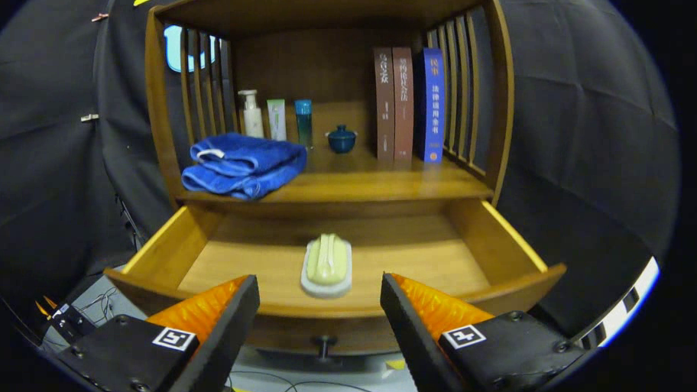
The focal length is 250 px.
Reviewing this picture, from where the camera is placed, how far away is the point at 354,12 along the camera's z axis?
389 millimetres

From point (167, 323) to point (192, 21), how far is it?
542 millimetres

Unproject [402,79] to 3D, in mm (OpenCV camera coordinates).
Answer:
(113, -260, 435)

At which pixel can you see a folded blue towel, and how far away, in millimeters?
[243, 165], 375 millimeters

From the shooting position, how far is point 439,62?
0.401 metres

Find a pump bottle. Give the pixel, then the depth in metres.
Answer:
(251, 114), 0.529 metres

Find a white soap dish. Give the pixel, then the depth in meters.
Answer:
[327, 265], 0.341 meters

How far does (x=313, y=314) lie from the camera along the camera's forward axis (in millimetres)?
187

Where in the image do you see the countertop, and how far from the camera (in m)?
[377,184], 0.407 m

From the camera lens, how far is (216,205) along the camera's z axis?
0.464 meters

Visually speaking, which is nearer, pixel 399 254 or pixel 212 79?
pixel 399 254

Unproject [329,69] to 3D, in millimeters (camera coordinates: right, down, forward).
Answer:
(-43, -376, 570)

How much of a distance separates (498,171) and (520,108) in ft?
2.067

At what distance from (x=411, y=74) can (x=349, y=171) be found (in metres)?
0.256

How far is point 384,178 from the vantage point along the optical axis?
427 millimetres

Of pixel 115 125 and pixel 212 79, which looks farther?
pixel 115 125

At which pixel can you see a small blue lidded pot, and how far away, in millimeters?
(342, 140), 544 millimeters

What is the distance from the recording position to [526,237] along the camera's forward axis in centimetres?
78.4

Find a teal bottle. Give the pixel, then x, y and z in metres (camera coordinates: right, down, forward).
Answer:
(303, 121), at (-0.101, -0.196, 0.547)

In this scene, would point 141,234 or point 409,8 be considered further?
point 141,234

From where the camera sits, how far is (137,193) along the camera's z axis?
38.63 inches

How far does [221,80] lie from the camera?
475mm

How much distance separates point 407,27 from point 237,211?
0.673 metres
